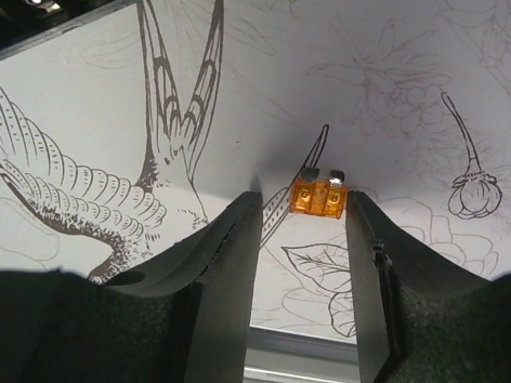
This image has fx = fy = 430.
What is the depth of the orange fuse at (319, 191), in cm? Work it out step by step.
True size ≈ 1.3 cm
Endpoints: (316, 214), (321, 177)
Size in the image = √((321 - 316)² + (214 - 177)²) = 37 px
Depth = focal length · true size / size in the image = 430 · 1.3 / 37 = 15.1 cm
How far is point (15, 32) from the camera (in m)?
0.091
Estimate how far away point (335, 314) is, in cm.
19.0
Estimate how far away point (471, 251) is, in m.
0.168
